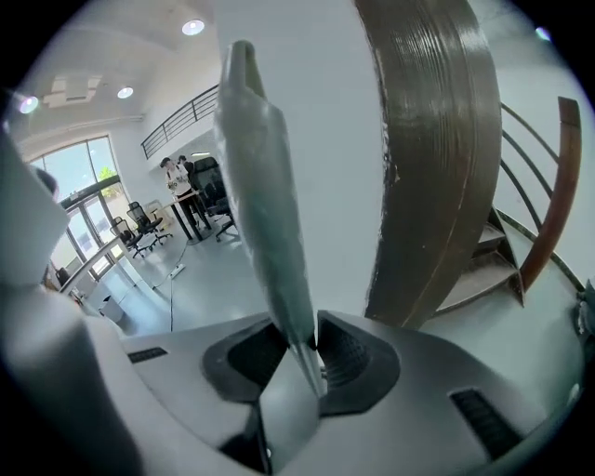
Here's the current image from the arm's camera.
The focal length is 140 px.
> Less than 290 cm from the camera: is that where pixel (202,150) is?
nope
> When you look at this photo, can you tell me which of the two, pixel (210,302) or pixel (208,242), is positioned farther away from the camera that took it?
pixel (208,242)
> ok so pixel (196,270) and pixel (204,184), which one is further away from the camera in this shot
pixel (204,184)
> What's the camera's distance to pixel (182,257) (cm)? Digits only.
164
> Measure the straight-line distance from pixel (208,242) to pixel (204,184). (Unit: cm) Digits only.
85
